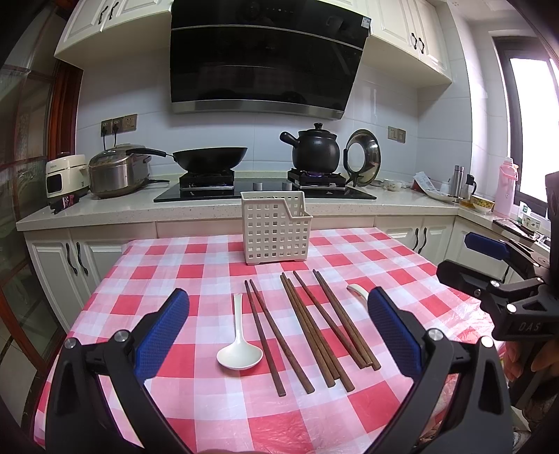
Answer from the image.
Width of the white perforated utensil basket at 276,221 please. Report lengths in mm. 143 mm
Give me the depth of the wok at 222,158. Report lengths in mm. 736 mm
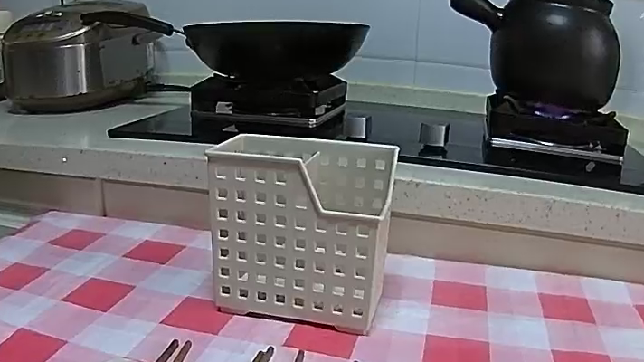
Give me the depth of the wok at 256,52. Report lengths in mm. 809 mm
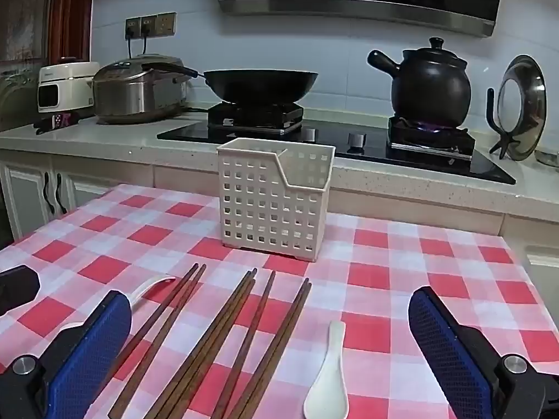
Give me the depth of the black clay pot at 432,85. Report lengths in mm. 691 mm
